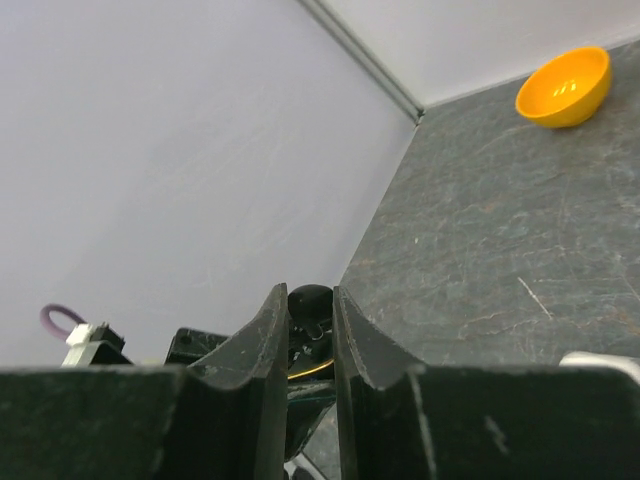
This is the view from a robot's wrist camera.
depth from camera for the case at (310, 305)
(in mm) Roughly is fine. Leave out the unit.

153

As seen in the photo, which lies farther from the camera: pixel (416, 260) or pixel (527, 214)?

pixel (416, 260)

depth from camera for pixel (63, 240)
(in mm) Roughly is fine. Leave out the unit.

591

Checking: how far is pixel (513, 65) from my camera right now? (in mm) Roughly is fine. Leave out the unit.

687

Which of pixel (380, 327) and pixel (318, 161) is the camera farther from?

pixel (318, 161)

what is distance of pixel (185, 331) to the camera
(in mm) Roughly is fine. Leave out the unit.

279

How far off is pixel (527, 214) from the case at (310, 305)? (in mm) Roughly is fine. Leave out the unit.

455

